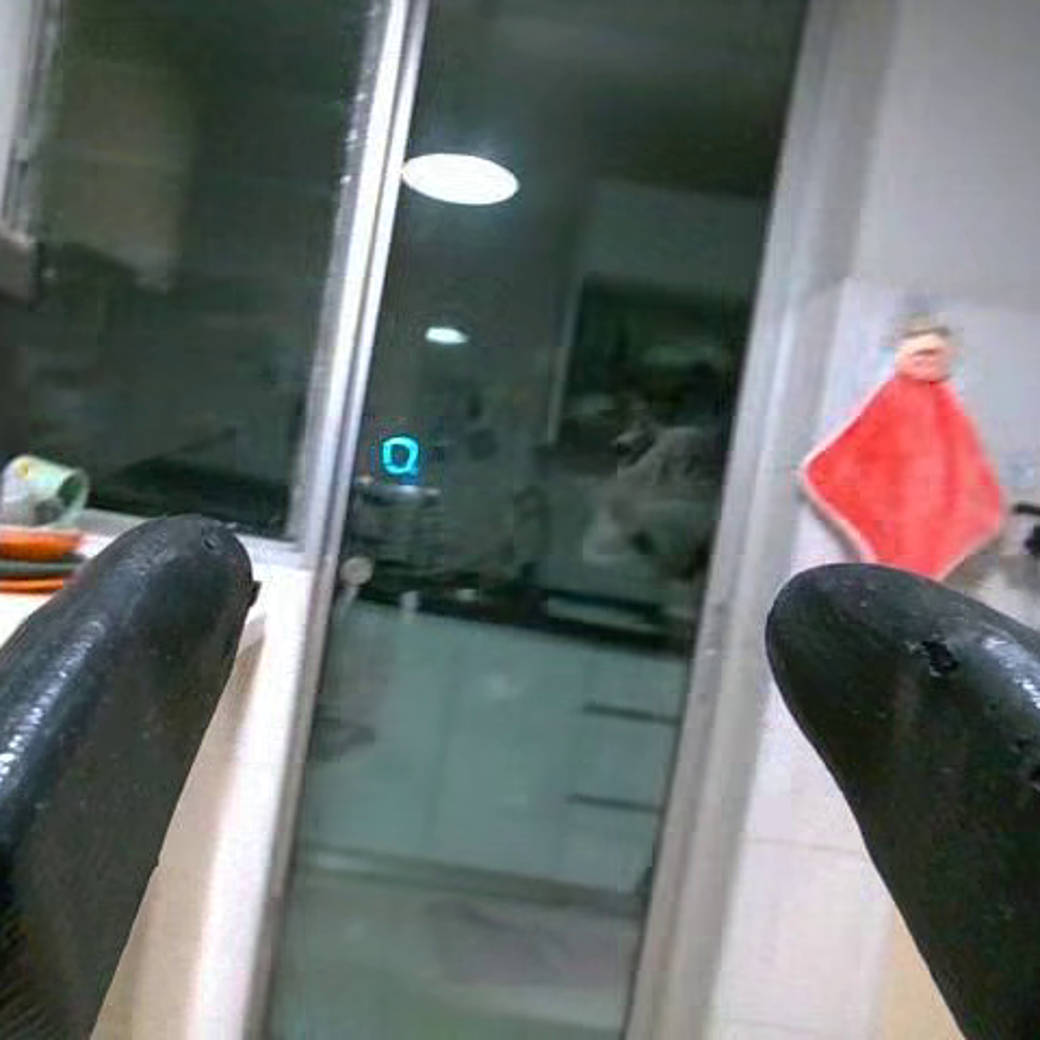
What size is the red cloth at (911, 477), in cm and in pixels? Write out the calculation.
True size: about 20.0 cm
Endpoints: (854, 416), (977, 547)
Size in the image = sqrt((977 - 854)^2 + (547 - 416)^2) = 180 px
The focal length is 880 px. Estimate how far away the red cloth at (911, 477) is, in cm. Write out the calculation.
Distance = focal length * true size / size in the image = 880 * 20.0 / 180 = 97.8 cm
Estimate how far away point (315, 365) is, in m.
1.137
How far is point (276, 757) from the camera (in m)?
1.142
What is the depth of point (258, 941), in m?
1.170
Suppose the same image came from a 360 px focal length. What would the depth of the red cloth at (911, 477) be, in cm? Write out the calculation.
Distance = focal length * true size / size in the image = 360 * 20.0 / 180 = 40.0 cm
